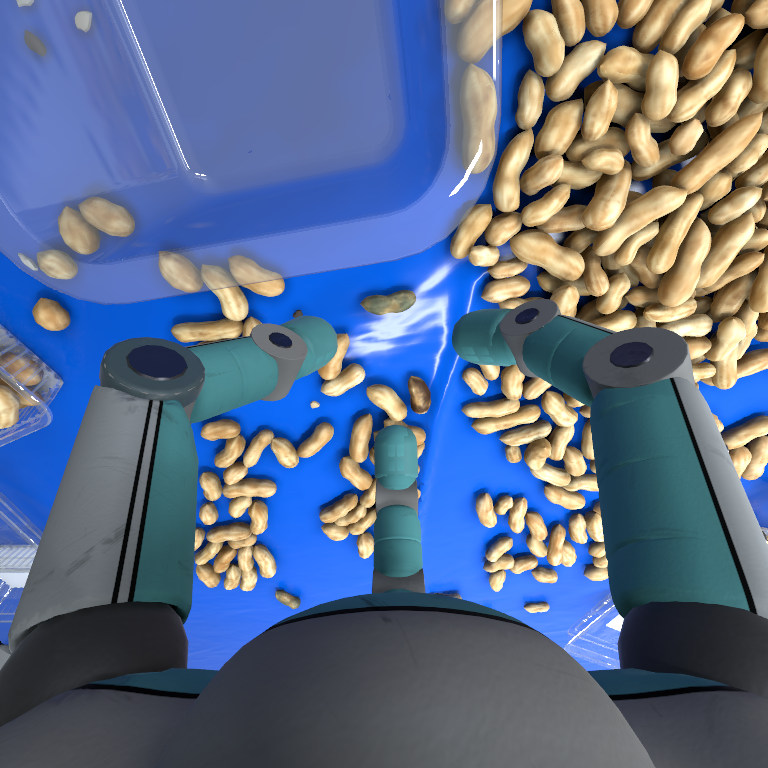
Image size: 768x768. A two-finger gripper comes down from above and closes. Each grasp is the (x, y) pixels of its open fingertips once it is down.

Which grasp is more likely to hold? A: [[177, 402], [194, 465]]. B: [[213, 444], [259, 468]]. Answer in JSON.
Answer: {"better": "B", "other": "misses"}

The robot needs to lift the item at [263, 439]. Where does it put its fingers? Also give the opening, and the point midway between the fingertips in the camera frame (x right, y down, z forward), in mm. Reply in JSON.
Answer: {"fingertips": [[259, 421], [300, 464]], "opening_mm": 59, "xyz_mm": [-94, 54, 334]}

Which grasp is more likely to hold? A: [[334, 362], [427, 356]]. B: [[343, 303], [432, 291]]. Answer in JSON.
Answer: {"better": "B", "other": "misses"}

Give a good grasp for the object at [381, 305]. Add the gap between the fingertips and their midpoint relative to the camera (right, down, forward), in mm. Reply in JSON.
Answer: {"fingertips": [[383, 275], [392, 323]], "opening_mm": 36, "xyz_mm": [3, -58, 256]}

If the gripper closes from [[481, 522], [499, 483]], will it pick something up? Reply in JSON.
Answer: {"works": true}

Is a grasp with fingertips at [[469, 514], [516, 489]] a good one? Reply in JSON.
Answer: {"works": true}

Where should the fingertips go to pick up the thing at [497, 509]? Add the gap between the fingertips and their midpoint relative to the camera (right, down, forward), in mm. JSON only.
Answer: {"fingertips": [[467, 526], [516, 478]], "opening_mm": 86, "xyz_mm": [110, 123, 378]}

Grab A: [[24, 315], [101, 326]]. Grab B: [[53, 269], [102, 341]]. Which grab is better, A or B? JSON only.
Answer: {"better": "A", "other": "slips"}

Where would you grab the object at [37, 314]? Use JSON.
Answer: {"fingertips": [[16, 299], [100, 319]]}

